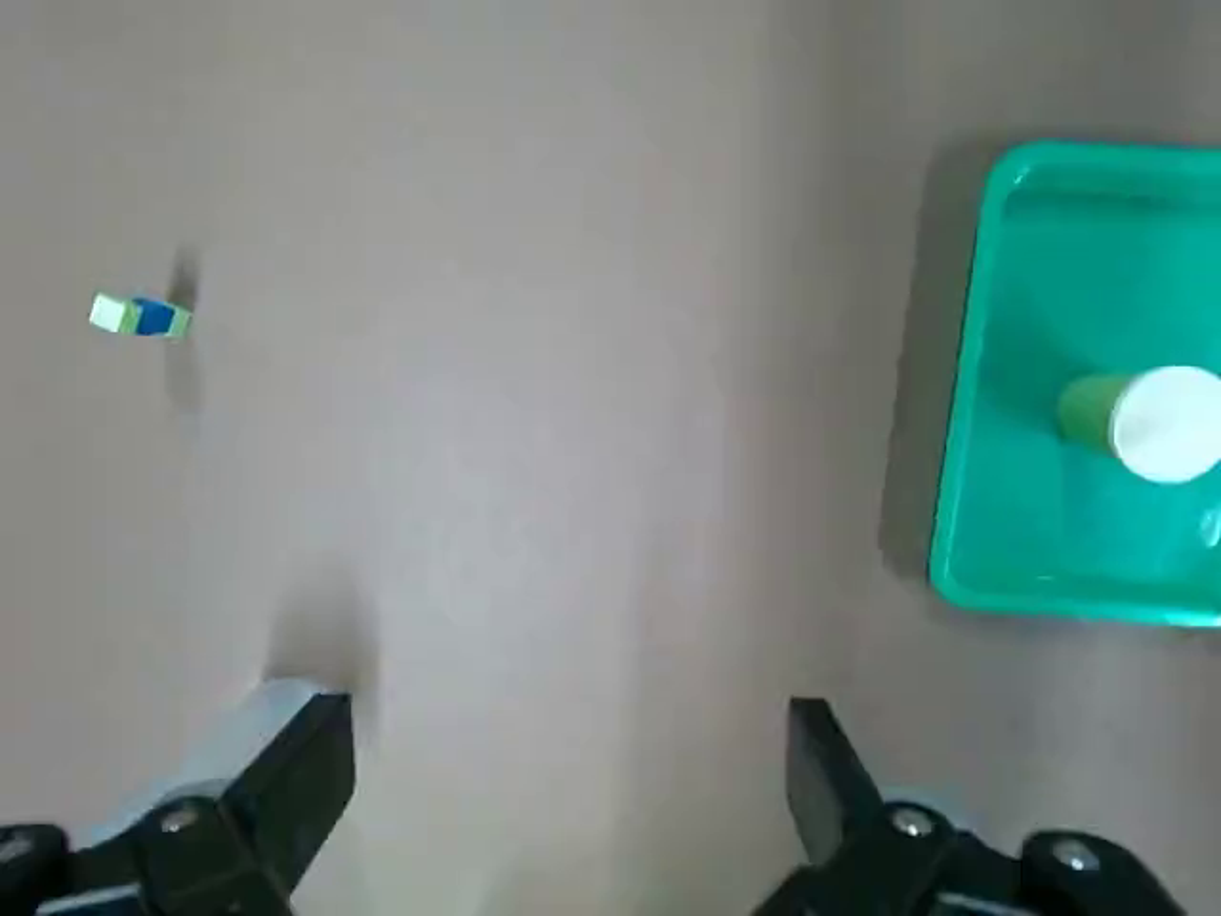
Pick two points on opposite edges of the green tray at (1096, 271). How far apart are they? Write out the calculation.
Physical span ≈ 31.8 cm
Opposite edges: (1073, 614), (1098, 143)
Span in the image = √((1098 − 1073)² + (614 − 143)²) = 472 px
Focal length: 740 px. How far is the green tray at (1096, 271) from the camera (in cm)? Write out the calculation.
Distance from the camera = focal length × physical span / span in the image = 740 × 31.8 / 472 = 49.9 cm
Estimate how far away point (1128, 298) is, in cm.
51.3
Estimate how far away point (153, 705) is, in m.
0.620
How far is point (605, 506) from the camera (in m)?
0.568
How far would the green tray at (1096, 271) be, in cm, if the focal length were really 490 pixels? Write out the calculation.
Distance from the camera = focal length × physical span / span in the image = 490 × 31.8 / 472 = 33.0 cm
